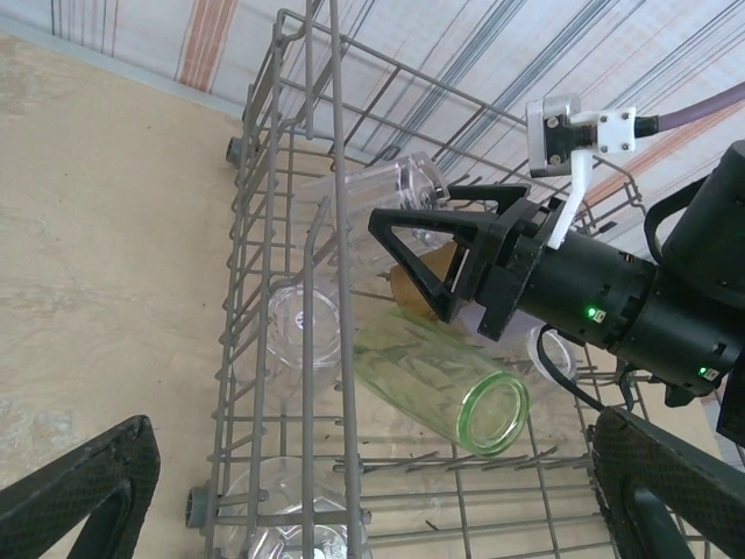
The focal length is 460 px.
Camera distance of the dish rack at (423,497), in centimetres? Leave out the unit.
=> 42.4
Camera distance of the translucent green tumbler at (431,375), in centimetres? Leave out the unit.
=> 34.0
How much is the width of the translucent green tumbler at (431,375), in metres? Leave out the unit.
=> 0.069
